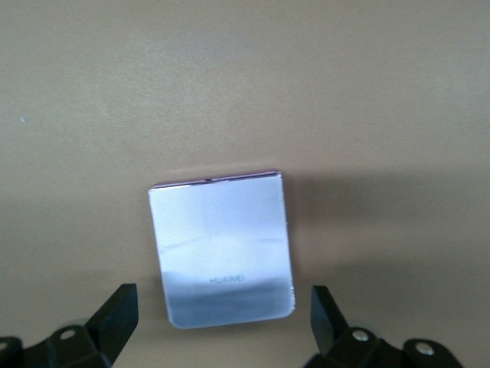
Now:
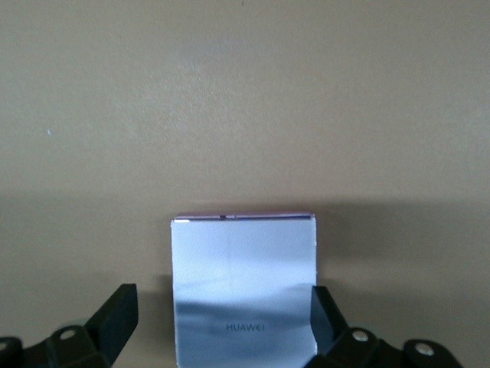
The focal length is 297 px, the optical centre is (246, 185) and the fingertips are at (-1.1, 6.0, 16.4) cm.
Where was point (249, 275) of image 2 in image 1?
[225, 232]
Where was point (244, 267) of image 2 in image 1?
[220, 225]
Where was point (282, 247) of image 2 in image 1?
[253, 203]
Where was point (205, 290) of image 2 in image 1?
[187, 249]
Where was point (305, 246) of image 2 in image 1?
[274, 201]
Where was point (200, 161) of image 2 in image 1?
[171, 133]
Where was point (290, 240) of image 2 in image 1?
[260, 196]
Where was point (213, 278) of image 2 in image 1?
[193, 238]
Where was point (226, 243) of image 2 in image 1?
[201, 205]
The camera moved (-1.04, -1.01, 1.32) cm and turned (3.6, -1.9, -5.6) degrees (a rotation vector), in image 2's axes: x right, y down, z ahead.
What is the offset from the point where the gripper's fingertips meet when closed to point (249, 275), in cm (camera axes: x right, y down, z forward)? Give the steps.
Match in image 1: (225, 232)
Lens distortion: small
Without the rotation = (225, 232) rotated by (-3.6, 1.9, 5.6) degrees = (229, 249)
Disparity in y = 249 - 275 = -26 px
Pixels from centre = 249 - 185 = 64 px
Depth = (focal length × move down - pixels from centre × move ahead) / disparity = (297 × (-1.01) - 64 × 1.32) / (-26) = (-299.97 - 84.48) / (-26) = -384.45 / (-26) = 14.8 cm
Right of the camera = (x - centre x) × depth / focal length = (249 - 246) × 14.8 / 297 = 0.1 cm
Down from the camera = (y - centre y) × depth / focal length = (275 - 185) × 14.8 / 297 = 4.5 cm
From the fingertips = (right, down, depth) - fingertips = (0.1, 4.5, 14.8) - (-1.1, 6.0, 16.4) = (1.2, -1.5, -1.6) cm
Would closing now pinch that exact spot? maybe
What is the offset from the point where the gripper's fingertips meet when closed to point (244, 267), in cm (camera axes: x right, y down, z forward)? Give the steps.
Match in image 1: (220, 225)
Lens distortion: small
Without the rotation = (220, 225) rotated by (-3.6, 1.9, 5.6) degrees = (225, 242)
Disparity in y = 242 - 267 = -25 px
Pixels from centre = 242 - 185 = 57 px
Depth = (focal length × move down - pixels from centre × move ahead) / disparity = (297 × (-1.01) - 57 × 1.32) / (-25) = (-299.97 - 75.24) / (-25) = -375.21 / (-25) = 15.0 cm
Right of the camera = (x - centre x) × depth / focal length = (244 - 246) × 15.0 / 297 = -0.1 cm
Down from the camera = (y - centre y) × depth / focal length = (267 - 185) × 15.0 / 297 = 4.1 cm
From the fingertips = (right, down, depth) - fingertips = (-0.1, 4.1, 15.0) - (-1.1, 6.0, 16.4) = (1.0, -1.9, -1.4) cm
Would closing now pinch that exact spot? no
